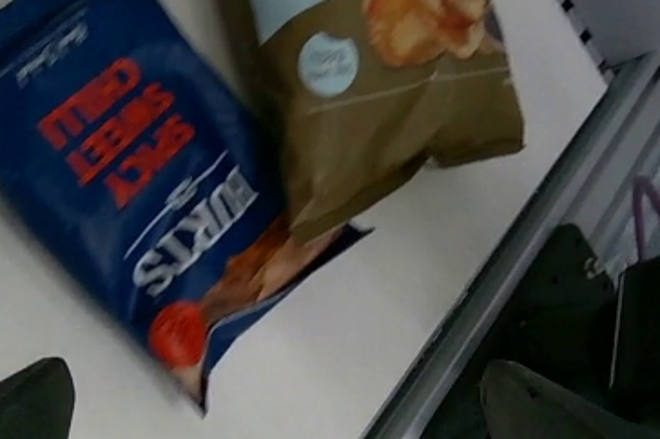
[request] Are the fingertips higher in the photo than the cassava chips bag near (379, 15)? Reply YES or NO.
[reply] NO.
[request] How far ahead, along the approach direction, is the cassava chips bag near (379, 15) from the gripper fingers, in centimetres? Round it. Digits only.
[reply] 22
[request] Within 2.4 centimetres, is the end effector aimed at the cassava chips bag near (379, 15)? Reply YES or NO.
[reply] NO.
